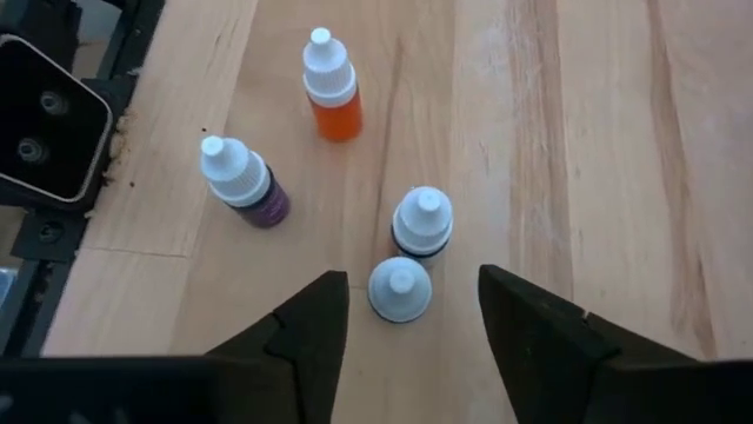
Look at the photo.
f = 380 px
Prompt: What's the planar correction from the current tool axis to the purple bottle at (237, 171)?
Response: Left 5.1 cm and up 2.9 cm.

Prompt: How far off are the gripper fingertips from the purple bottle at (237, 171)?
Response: 5.9 cm.

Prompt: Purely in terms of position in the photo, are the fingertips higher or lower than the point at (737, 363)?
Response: Higher.

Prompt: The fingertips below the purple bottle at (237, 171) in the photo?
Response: Yes.

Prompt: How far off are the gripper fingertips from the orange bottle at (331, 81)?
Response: 6.8 cm.

